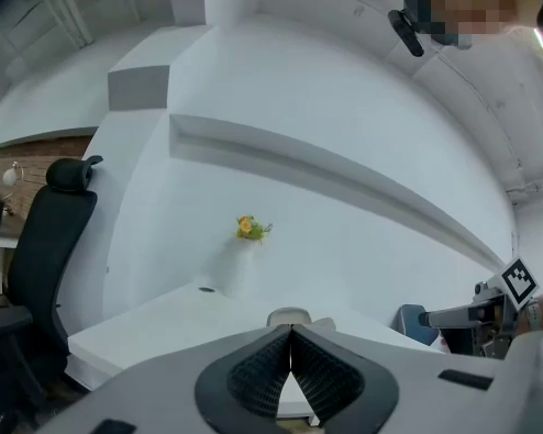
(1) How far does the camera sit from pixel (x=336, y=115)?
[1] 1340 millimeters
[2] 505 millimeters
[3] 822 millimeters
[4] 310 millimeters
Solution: [3] 822 millimeters
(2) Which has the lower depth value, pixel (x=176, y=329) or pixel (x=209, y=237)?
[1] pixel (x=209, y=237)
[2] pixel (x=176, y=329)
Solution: [2] pixel (x=176, y=329)
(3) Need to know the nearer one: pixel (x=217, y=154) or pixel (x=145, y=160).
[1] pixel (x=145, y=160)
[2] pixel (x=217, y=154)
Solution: [1] pixel (x=145, y=160)
